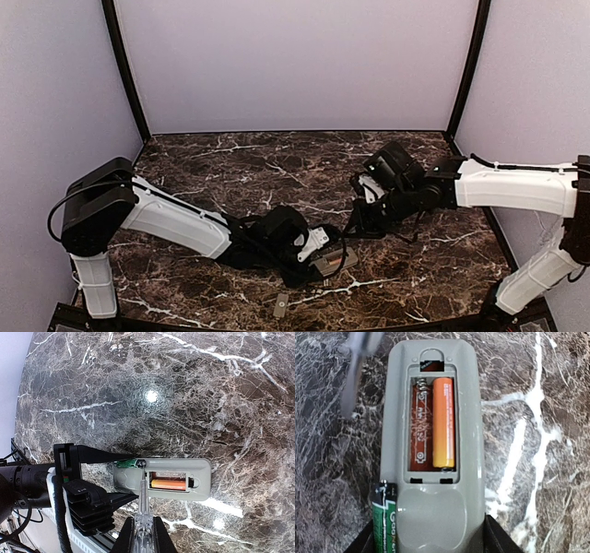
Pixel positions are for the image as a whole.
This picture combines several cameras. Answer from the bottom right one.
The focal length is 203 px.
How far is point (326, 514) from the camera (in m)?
0.099
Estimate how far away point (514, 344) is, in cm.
13.0
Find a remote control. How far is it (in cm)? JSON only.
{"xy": [434, 513], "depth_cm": 7.8}
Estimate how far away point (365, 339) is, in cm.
12.9
